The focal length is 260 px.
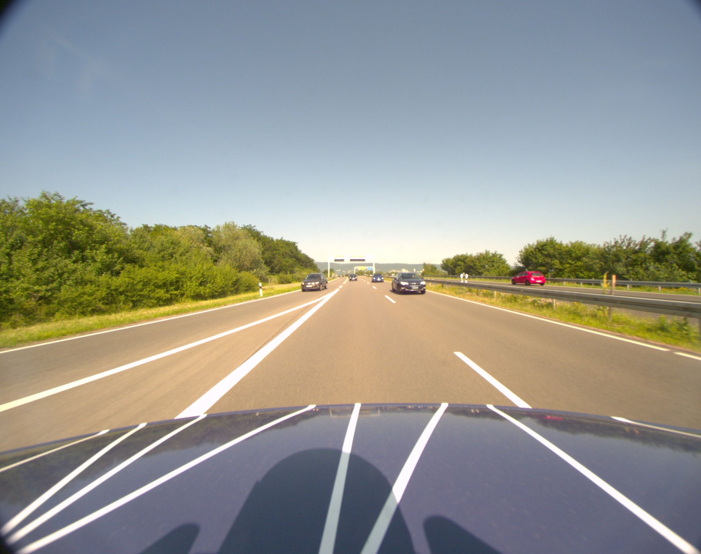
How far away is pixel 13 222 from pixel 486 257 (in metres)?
57.5

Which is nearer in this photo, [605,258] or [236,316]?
[236,316]

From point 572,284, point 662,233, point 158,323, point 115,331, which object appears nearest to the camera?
point 115,331

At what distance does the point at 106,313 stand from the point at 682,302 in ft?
98.3

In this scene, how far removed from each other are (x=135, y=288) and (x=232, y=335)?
12.1 m

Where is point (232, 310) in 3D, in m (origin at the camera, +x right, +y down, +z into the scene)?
(-6.08, 1.69, 13.45)

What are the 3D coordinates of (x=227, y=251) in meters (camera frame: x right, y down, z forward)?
(-23.72, -5.04, 50.63)

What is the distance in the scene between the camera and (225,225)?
53.8 meters

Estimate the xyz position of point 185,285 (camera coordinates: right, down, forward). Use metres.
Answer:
(-12.24, 0.63, 19.60)

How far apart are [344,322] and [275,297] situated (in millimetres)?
12582

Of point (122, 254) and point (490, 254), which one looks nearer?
point (122, 254)

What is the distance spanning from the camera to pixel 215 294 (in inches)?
868

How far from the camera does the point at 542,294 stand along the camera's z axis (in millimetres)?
9243

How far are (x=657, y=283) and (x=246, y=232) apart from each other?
189 feet

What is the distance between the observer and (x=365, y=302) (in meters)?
14.6

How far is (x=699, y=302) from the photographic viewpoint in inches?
505

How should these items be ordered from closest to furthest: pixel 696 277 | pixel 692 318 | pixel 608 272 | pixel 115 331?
pixel 692 318
pixel 115 331
pixel 696 277
pixel 608 272

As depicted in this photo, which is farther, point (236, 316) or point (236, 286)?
point (236, 286)

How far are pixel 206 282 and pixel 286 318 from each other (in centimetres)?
1516

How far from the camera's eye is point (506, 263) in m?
48.2

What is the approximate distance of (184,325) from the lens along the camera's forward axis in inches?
380

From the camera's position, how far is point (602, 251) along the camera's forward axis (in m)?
25.3

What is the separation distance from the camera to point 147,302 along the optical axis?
15819mm
